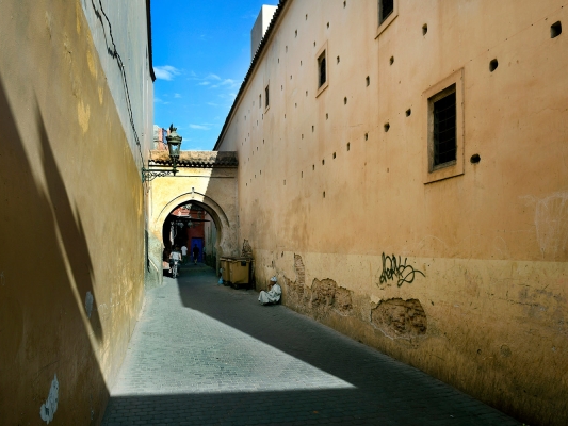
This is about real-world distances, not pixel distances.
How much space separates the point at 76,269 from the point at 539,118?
415 centimetres

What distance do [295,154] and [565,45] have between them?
27.1ft

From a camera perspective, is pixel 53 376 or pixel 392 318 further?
pixel 392 318

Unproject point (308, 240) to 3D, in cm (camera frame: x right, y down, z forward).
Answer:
(57, 63, 1070)

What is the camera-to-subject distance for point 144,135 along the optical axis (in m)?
15.7

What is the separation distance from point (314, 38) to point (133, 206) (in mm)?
5537

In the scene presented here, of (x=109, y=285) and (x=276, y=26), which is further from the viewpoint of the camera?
(x=276, y=26)

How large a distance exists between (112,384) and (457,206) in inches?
176

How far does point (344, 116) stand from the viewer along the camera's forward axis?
8.73 m

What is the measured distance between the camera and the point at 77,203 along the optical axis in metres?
3.38

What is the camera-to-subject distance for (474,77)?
204 inches

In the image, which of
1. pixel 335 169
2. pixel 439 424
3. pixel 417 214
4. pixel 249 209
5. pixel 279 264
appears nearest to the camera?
pixel 439 424

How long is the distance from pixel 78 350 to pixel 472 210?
161 inches

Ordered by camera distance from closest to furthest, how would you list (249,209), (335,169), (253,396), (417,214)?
1. (253,396)
2. (417,214)
3. (335,169)
4. (249,209)

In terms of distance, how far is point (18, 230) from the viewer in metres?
2.09

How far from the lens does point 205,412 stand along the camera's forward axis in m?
4.65

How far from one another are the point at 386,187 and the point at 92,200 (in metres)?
4.43

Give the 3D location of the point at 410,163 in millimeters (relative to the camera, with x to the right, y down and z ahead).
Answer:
(1749, -683, 6388)

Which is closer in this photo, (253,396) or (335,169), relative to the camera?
(253,396)

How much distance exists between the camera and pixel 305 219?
1099 cm

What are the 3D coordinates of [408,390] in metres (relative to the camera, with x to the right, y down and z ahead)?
(1.42, 2.02, 5.28)

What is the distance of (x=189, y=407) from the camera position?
480 centimetres

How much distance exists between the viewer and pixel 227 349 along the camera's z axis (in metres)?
7.40
